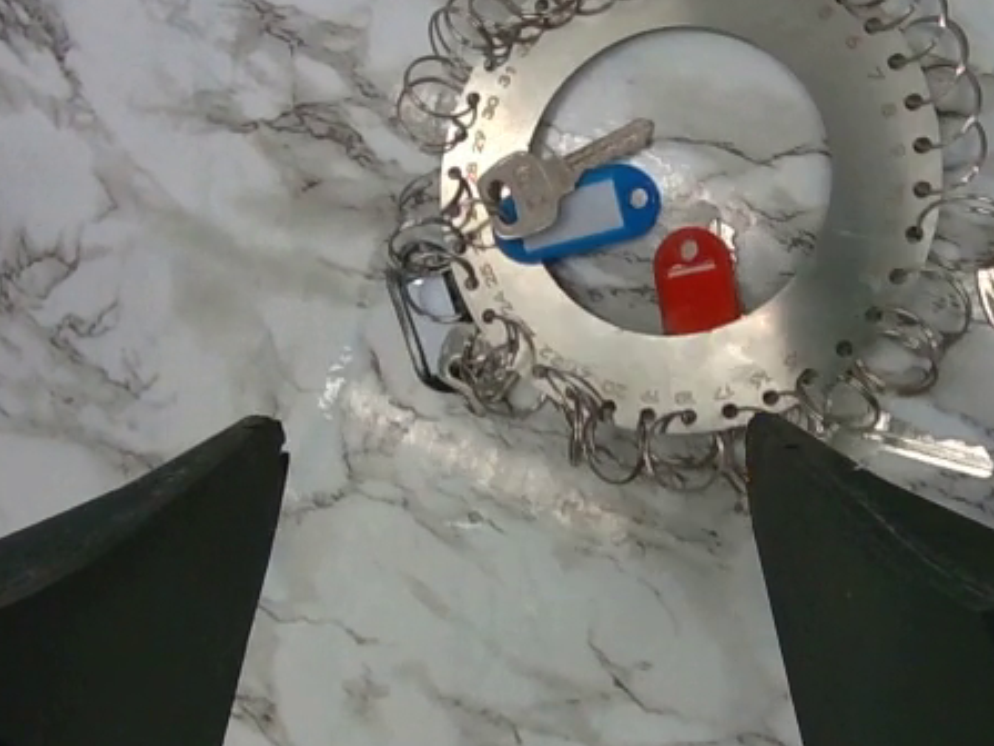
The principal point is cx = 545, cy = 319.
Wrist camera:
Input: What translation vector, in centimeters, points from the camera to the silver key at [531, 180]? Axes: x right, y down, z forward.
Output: (-0.4, -4.1, 25.7)
